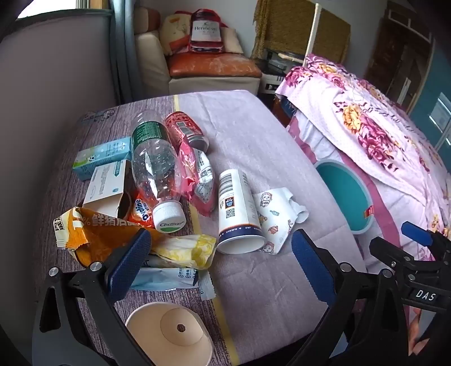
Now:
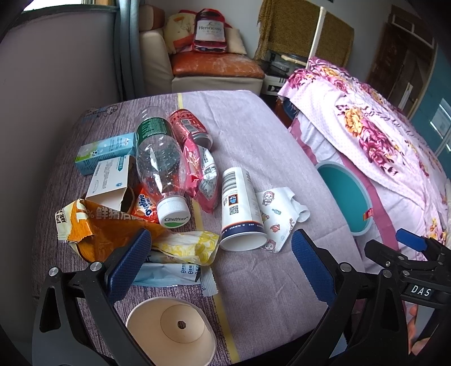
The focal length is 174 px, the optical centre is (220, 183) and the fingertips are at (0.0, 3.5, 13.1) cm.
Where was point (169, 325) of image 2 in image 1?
[169, 328]
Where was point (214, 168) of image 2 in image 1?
[210, 171]
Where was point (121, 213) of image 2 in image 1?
[117, 220]
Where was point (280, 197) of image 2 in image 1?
[278, 198]
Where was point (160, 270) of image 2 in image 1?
[159, 275]
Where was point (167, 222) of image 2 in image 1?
[162, 227]
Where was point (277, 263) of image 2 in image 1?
[276, 265]
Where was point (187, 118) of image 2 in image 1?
[182, 120]
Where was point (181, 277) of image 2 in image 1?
[179, 281]
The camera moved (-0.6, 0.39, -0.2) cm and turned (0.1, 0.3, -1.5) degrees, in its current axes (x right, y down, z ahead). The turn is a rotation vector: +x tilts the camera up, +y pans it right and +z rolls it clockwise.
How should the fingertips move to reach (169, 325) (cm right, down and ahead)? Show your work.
In image 1: (169, 328)
Lens distortion: too large to triangulate
Depth by eye ≈ 14.8 cm
Right of the camera ≈ -6.0 cm
Down from the camera ≈ 16.9 cm
From the fingertips = (right, down, depth) − fingertips = (-6.0, 16.9, 14.8) − (0.0, 3.5, 13.1) = (-6.0, 13.4, 1.7) cm
Between the fingers? no
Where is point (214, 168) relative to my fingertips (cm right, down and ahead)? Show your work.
In image 1: (210, 171)
Lens distortion: small
Without the rotation = (210, 171) rotated by (-0.1, -0.3, 1.5) degrees = (209, 171)
Parallax in x = 209 − 214 = -5 px, too small to triangulate
Depth by eye ≈ 23.7 cm
Right of the camera = (x − centre x) × depth / focal length = (214 − 220) × 23.7 / 174 = -0.8 cm
Down from the camera = (y − centre y) × depth / focal length = (168 − 183) × 23.7 / 174 = -2.0 cm
From the fingertips = (right, down, depth) − fingertips = (-0.8, -2.0, 23.7) − (0.0, 3.5, 13.1) = (-0.8, -5.5, 10.6) cm
Between the fingers? no
